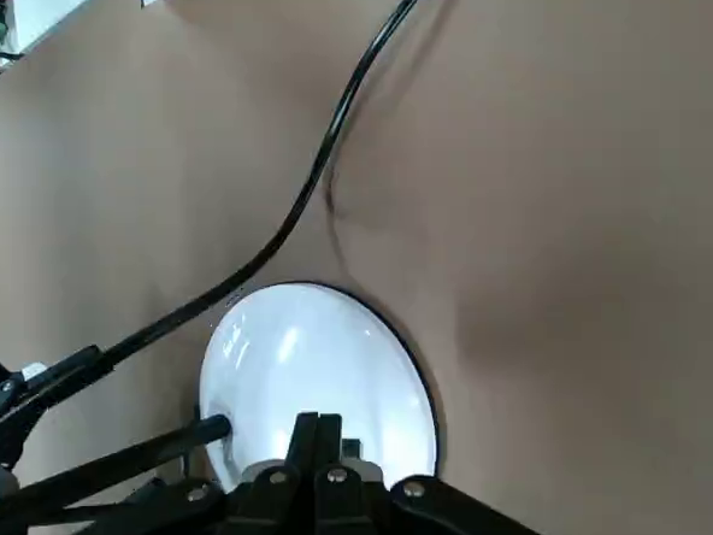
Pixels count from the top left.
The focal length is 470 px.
### Looking at this photo, what's the depth of the spot at (347, 284)?
A) 21.9 cm
B) 15.5 cm
A

### Measure how much further back the spot at (601, 115) is relative to the spot at (353, 497).
A) 11.6 cm
B) 21.2 cm
C) 6.3 cm
C

### Estimate how far from the lens the spot at (477, 154) is.
A) 123.9 cm
B) 65.9 cm
C) 18.6 cm
D) 35.0 cm
C

### between the spot at (62, 276) and the spot at (306, 315) which is further from camera
A) the spot at (62, 276)
B) the spot at (306, 315)
A

### How far is the spot at (62, 276) located from the spot at (306, 315)?
A) 23.8 cm
B) 46.6 cm
C) 12.1 cm
D) 91.5 cm
A

### Roughly how far is the spot at (601, 115) from the spot at (477, 154) in the actual scene?
A) 8.5 cm
B) 4.5 cm
B

### The spot at (472, 76) is how far from the camera?
A) 18.5 cm
B) 90.4 cm
C) 31.4 cm
D) 53.3 cm
A

